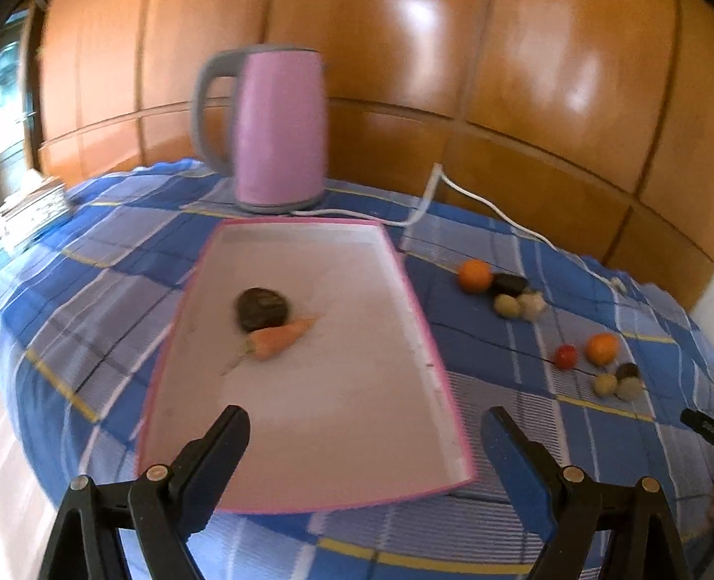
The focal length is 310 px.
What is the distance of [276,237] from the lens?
35.1 centimetres

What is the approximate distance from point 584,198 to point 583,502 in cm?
60.2

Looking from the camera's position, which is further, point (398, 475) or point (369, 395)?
point (369, 395)

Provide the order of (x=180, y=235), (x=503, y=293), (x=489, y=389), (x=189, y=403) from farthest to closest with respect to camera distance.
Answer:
(x=180, y=235)
(x=503, y=293)
(x=489, y=389)
(x=189, y=403)

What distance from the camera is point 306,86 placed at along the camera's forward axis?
34.2cm

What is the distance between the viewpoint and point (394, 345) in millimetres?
248

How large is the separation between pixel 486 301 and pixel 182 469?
1.085 feet

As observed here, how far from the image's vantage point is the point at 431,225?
0.456 meters

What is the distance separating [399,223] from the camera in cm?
43.0

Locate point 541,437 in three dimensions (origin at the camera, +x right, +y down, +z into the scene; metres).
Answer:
(0.148, 0.114, 0.193)

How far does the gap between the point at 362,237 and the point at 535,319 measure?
22.2 centimetres

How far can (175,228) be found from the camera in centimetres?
38.0

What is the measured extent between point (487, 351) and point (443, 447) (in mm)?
119

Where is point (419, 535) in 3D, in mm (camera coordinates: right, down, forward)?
(36, 139, 133)

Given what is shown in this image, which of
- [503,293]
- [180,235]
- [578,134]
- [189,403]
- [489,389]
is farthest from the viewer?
[578,134]

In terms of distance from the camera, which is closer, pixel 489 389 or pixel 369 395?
pixel 369 395

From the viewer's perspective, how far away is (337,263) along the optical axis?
0.328 meters

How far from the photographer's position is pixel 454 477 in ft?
0.510

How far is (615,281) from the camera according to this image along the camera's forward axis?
15.68 inches

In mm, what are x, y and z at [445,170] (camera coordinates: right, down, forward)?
(159, -220, 517)

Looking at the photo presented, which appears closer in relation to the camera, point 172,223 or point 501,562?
point 501,562

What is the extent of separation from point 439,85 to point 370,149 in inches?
6.97

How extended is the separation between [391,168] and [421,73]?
19.1 centimetres
